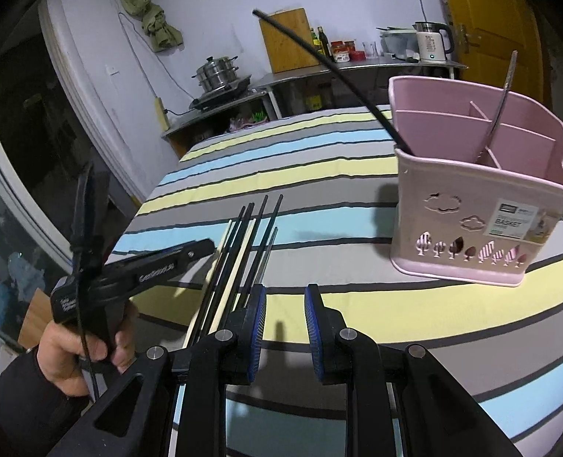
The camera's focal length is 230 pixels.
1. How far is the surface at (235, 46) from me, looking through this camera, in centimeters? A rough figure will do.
I'd estimate 118 centimeters.
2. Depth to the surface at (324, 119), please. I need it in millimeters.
448 millimeters, roughly.
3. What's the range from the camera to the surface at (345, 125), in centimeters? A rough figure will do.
About 40 centimeters from the camera.
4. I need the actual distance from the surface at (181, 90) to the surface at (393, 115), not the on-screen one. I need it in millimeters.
Looks like 1780 millimeters.
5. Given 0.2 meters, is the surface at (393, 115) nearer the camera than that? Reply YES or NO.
YES
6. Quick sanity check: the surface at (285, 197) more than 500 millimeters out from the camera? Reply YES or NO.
NO
